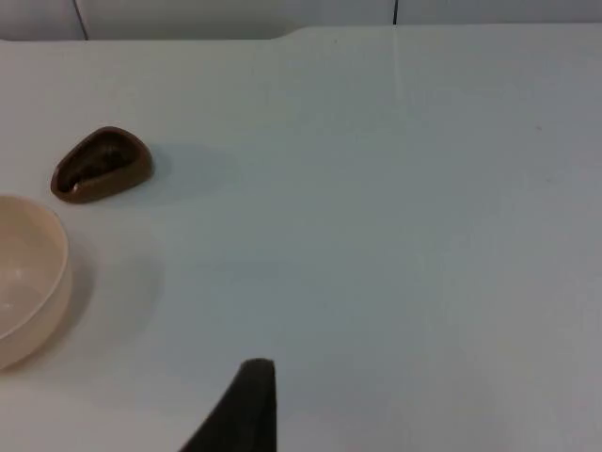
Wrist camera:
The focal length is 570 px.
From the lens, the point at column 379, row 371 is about 0.41m away.
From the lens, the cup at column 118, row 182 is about 0.53m away.
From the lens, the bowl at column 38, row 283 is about 0.48m away.
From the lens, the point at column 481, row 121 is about 0.60m away.
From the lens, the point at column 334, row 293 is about 0.46m away.
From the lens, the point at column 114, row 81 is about 0.66m away.
